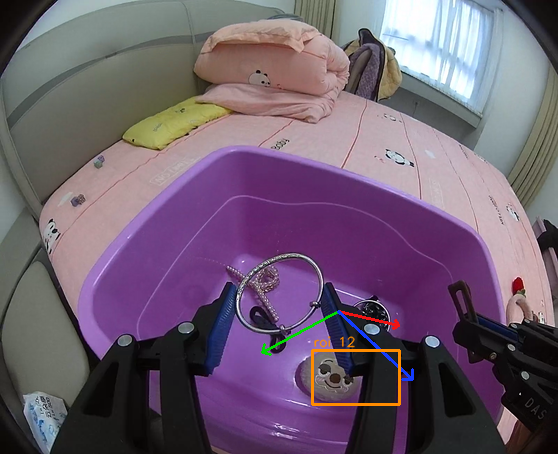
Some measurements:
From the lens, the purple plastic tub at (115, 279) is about 12.4 cm away.
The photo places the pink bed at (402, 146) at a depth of 73.6 cm.
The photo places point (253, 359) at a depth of 25.0 cm.
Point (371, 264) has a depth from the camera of 28.1 cm.
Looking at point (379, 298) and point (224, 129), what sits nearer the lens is point (379, 298).
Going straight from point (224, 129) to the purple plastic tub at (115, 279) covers 69.2 cm.
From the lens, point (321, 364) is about 21.7 cm away.
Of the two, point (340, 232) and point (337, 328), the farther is point (340, 232).
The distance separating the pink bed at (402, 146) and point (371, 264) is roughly 71.6 cm.
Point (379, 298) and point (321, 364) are 16.0 cm apart.
